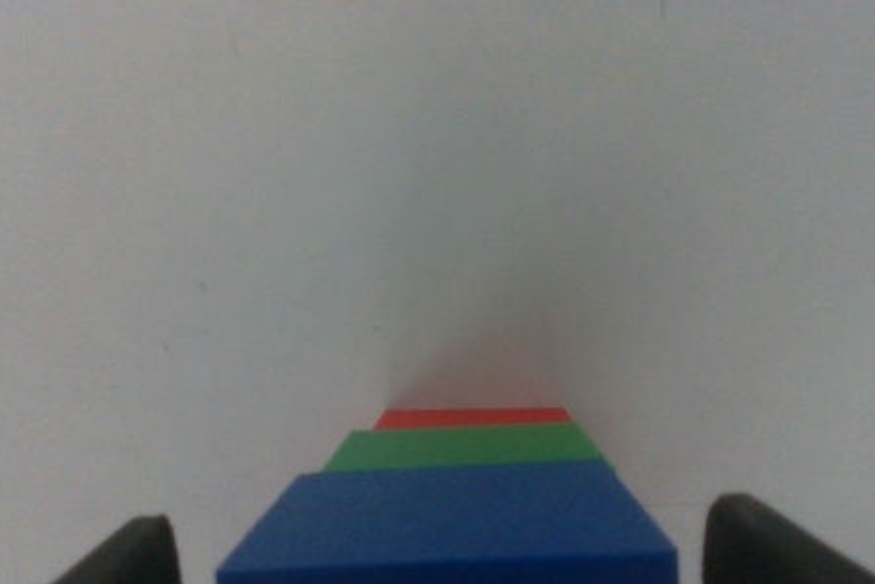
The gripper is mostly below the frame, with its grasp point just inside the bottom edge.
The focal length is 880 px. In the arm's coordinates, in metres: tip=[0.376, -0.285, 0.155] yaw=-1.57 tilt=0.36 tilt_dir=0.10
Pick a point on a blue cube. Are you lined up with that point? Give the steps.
Blue cube: at (451, 581)
Where the gripper would land: (458, 563)
Offset right in the image ~ -0.001 m
Offset up in the image ~ -0.002 m
Image right, in the arm's axes = (cos(yaw), sin(yaw)) = (cos(-1.57), sin(-1.57)) = (0.001, -1.000)
Image up, in the arm's axes = (-sin(yaw), cos(yaw)) = (1.000, 0.001)
Move = offset right * image right + offset up * image up = -0.001 * (0.001, -1.000) + (-0.002) * (1.000, 0.001) = (-0.002, 0.001) m
Target = tip + move = (0.376, -0.285) + (-0.002, 0.001) = (0.374, -0.284) m
Length of the move = sqrt((-0.002)**2 + 0.001**2) = 0.002 m
Lined up (within 0.02 m)? 0.002 < 0.02, so yes
